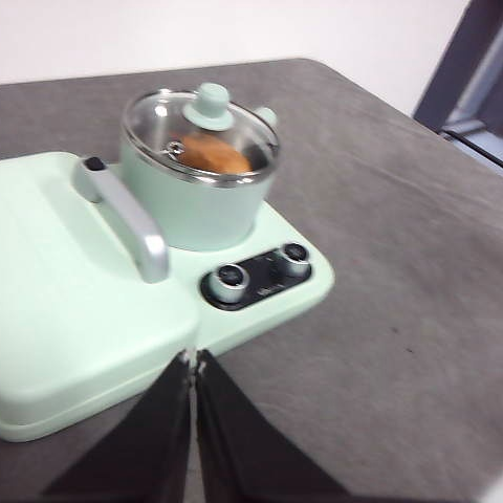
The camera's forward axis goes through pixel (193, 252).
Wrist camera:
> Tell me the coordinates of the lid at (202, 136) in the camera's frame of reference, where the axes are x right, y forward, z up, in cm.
(0.9, 46.8, 11.3)
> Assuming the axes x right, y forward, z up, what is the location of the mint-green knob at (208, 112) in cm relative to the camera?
(1.4, 44.3, 13.0)
